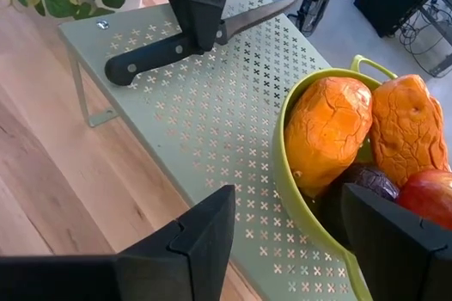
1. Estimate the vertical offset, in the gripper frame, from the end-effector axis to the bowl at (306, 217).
The up/down offset of the bowl at (306, 217) from the tool axis, in the gripper frame, is 36 mm down.
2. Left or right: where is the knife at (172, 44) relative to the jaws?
Left, judging by the image.
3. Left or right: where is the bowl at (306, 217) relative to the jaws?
Right, judging by the image.
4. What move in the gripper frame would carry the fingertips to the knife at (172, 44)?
Shift 86 mm to the left, 54 mm up and 138 mm forward.
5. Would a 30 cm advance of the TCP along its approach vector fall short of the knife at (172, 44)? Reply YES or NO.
NO
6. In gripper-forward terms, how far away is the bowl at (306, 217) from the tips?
36 mm from the fingertips.
